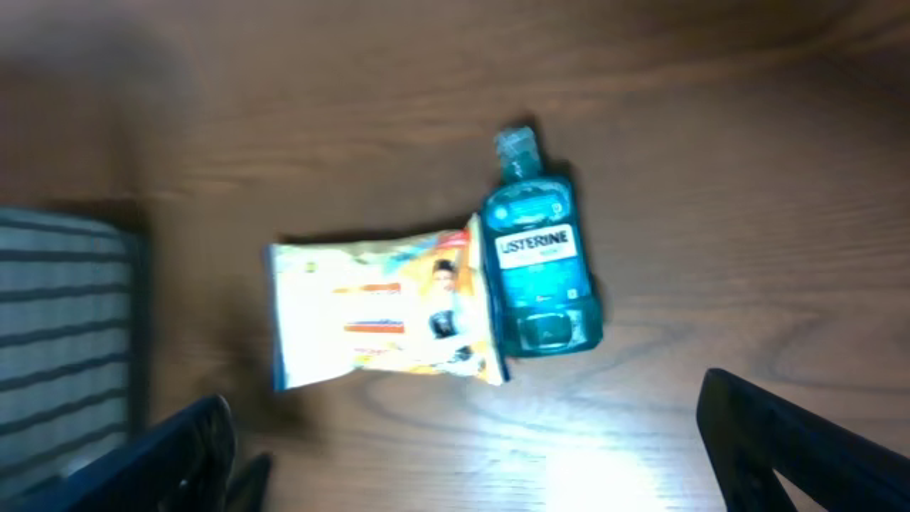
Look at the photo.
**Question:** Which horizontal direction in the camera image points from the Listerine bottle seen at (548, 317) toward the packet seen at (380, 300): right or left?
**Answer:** left

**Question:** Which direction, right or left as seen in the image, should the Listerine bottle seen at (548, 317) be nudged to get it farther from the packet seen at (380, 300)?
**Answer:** right

